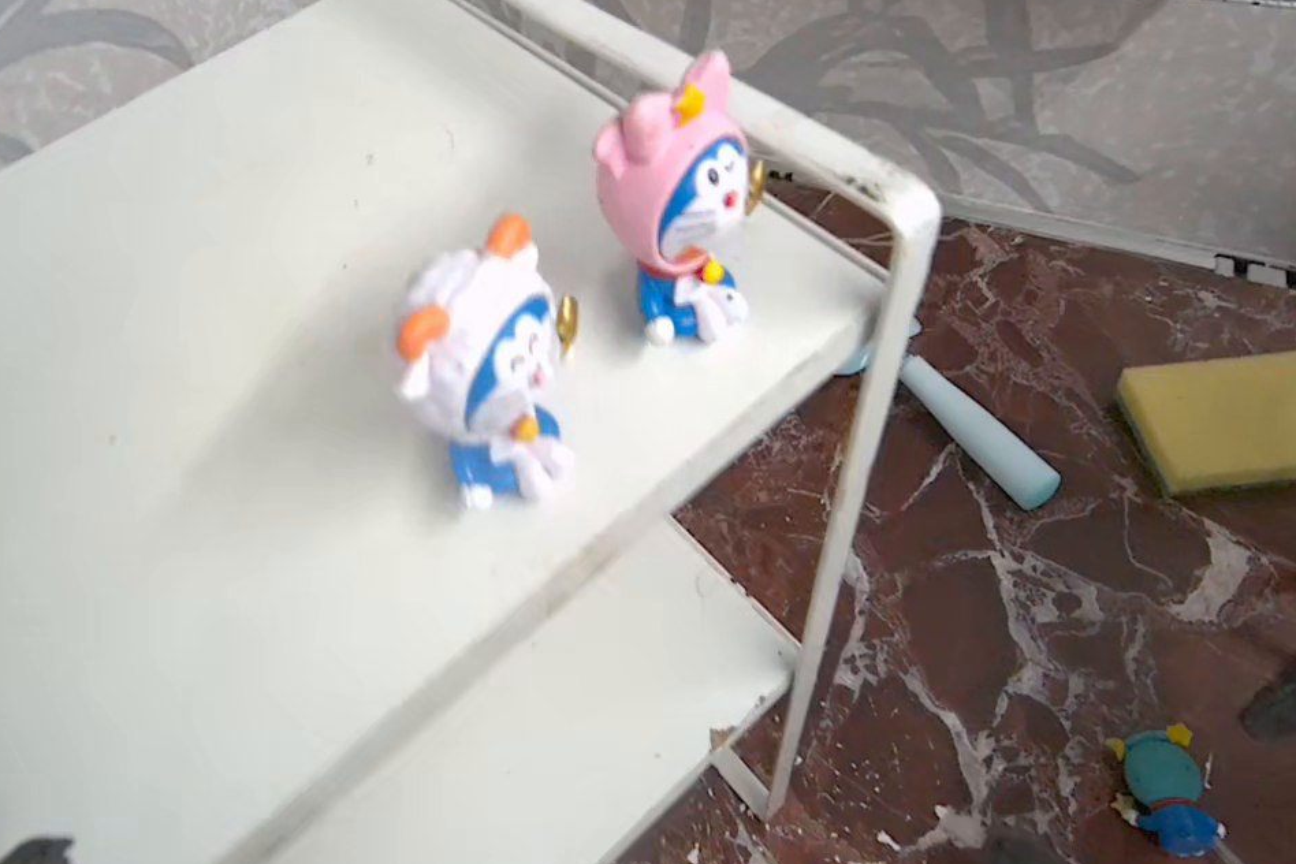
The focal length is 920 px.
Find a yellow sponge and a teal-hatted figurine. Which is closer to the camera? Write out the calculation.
Yellow sponge: at (1237, 423), depth ≈ 51.1 cm
Teal-hatted figurine: at (1165, 782), depth ≈ 40.9 cm
Depths: 40.9 < 51.1
Closer to the camera: teal-hatted figurine
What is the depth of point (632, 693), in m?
0.32
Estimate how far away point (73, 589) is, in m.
0.17
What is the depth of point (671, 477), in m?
0.17
